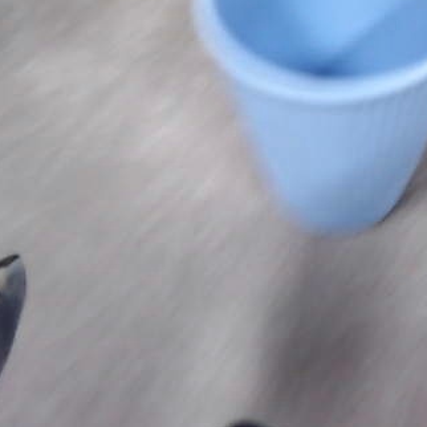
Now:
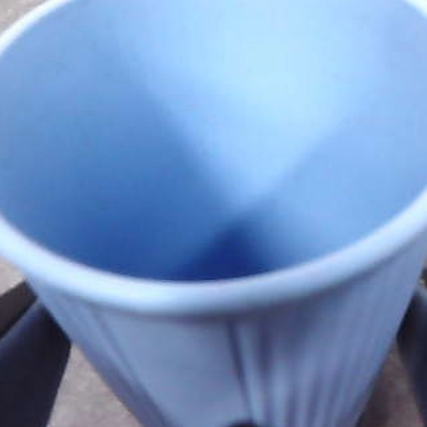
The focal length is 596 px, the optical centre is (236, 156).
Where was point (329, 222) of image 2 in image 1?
[395, 58]
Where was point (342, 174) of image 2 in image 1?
[407, 27]
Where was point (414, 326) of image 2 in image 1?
on the gripper
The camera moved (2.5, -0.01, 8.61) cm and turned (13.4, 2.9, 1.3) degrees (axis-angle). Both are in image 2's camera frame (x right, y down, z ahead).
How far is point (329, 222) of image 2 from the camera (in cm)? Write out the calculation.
Same point in image 1: (395, 58)
Lens distortion: small
Without the rotation = (395, 58) rotated by (-13.4, -2.9, -1.3) degrees = (361, 196)
Parallax in x = 361 - 329 = 32 px
Pixels from centre = 361 - 236 = 125 px
Depth = (focal length * move right - pixels from centre * move ahead) / parallax = (596 * 2.5 - 125 * 8.61) / 32 = (1490 - 1076.25) / 32 = 413.75 / 32 = 12.9 cm
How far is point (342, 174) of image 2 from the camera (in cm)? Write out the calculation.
Same point in image 1: (407, 27)
Lens distortion: small
Without the rotation = (407, 27) rotated by (-13.4, -2.9, -1.3) degrees = (370, 166)
Parallax in x = 370 - 342 = 28 px
Pixels from centre = 370 - 236 = 134 px
Depth = (focal length * move right - pixels from centre * move ahead) / parallax = (596 * 2.5 - 134 * 8.61) / 28 = (1490 - 1153.74) / 28 = 336.26 / 28 = 12.0 cm
